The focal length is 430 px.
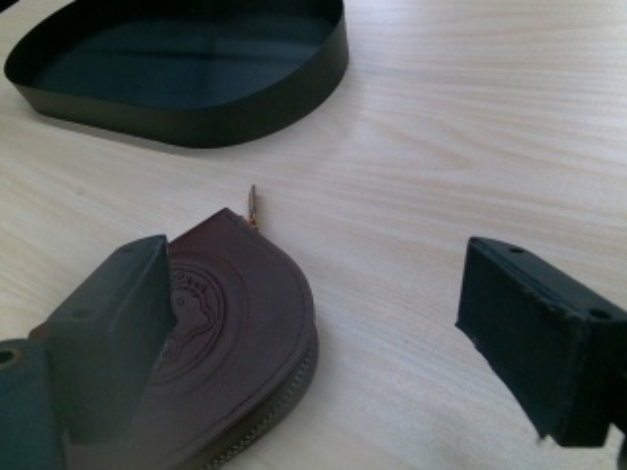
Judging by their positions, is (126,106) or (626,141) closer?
(626,141)

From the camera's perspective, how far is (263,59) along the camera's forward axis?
29.8 cm

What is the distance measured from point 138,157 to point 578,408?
25.8 cm

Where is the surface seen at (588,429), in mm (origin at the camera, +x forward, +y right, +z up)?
(74, 45, -32)

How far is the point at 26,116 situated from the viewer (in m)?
0.325

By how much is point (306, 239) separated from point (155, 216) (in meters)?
0.088

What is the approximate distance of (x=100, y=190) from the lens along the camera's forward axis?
0.821 feet

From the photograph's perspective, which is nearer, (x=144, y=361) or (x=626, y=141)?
(x=144, y=361)

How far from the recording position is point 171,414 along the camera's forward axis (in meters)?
0.134

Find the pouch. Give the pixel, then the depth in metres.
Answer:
[240, 324], 0.151 metres

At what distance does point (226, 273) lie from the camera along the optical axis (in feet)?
0.544

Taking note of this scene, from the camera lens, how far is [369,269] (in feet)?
0.613

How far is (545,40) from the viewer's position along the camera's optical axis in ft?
0.843

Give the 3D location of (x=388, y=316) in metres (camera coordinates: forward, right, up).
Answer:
(0.173, 0.030, -0.032)

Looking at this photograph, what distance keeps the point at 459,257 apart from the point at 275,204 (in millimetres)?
91

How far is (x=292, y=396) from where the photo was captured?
14.9cm

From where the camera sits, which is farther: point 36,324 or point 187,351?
point 36,324

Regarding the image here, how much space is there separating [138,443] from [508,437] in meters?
0.118
